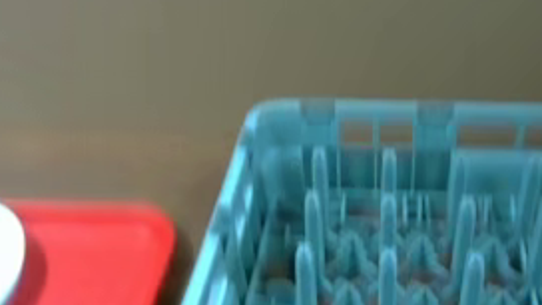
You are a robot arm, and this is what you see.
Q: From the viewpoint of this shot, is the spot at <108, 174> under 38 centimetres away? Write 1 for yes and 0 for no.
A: 0
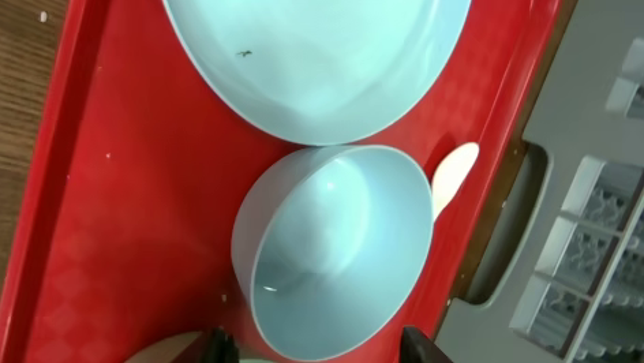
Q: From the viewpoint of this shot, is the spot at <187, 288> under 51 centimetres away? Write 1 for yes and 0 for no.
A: 1
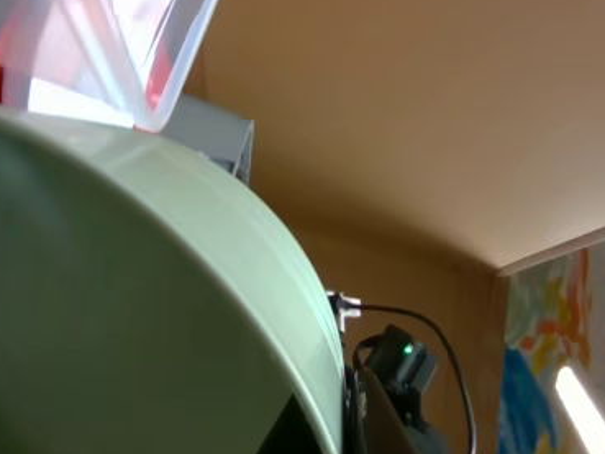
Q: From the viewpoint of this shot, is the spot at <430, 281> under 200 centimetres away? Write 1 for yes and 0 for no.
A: 1
